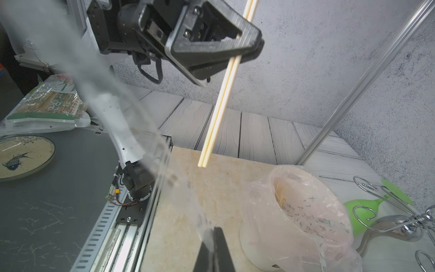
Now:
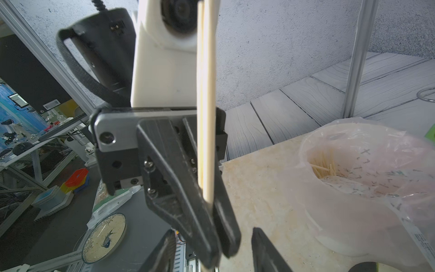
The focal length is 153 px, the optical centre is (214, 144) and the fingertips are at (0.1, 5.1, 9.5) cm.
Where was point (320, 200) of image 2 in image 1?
[270, 219]
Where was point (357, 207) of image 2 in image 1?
[294, 234]
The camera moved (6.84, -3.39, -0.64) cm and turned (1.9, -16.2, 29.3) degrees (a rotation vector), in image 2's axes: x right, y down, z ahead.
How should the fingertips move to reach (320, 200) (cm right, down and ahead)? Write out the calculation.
Same point in image 1: (270, 219)
Lens distortion: small, but non-square pixels can throw off triangulation
Estimated depth ≈ 26.9 cm
Right of the camera ≈ 18.7 cm
Down from the camera ≈ 9.2 cm
Offset = (right, down, depth) - fingertips = (18.7, 9.2, 26.9) - (0.1, 5.1, 9.5) = (18.6, 4.1, 17.4) cm
Between the fingers? no
